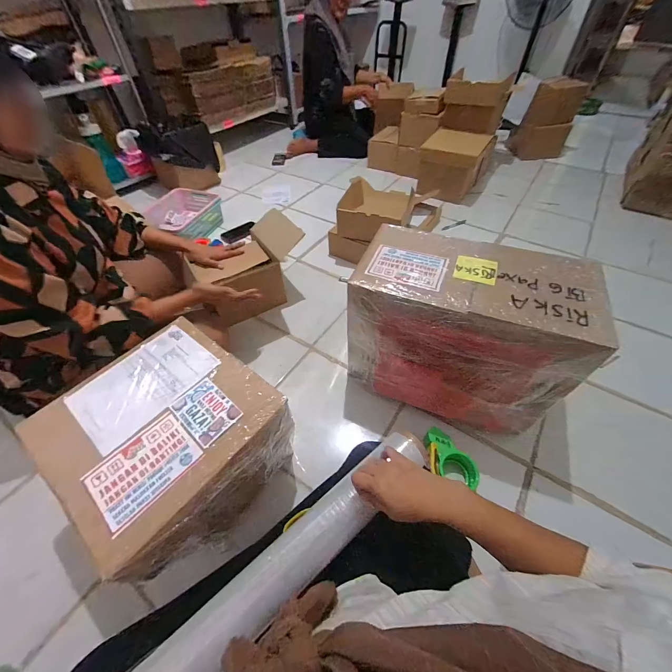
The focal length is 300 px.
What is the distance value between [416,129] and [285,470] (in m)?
1.60

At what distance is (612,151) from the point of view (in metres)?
1.77

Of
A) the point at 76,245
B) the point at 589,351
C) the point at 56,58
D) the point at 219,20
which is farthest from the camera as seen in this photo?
the point at 219,20

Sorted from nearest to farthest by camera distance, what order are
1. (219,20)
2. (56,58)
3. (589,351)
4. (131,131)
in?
1. (589,351)
2. (56,58)
3. (131,131)
4. (219,20)

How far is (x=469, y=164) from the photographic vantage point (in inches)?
50.27

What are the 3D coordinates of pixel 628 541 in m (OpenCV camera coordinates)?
(0.598, 0.419, 0.612)

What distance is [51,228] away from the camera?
0.62m

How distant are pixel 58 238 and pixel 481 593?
888 mm

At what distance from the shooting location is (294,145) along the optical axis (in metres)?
1.89

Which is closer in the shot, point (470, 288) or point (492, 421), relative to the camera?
point (470, 288)

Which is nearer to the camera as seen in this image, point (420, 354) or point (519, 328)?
point (519, 328)

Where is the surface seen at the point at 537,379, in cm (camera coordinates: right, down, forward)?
(36.3, 7.8, 54.0)

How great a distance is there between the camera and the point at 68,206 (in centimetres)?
73.0

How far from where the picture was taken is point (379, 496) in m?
0.38

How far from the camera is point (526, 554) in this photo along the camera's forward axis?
1.063 ft

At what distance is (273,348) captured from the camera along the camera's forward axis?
90.1cm

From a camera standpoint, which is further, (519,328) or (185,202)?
(185,202)

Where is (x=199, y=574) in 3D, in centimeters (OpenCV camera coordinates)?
(-25.4, 44.3, 55.5)

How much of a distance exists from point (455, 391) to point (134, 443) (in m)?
0.60

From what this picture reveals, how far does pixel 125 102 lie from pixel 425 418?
7.354 ft

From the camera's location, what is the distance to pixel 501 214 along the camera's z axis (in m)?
1.48

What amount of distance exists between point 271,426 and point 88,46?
2233mm

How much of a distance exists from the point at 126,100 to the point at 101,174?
35.87 inches
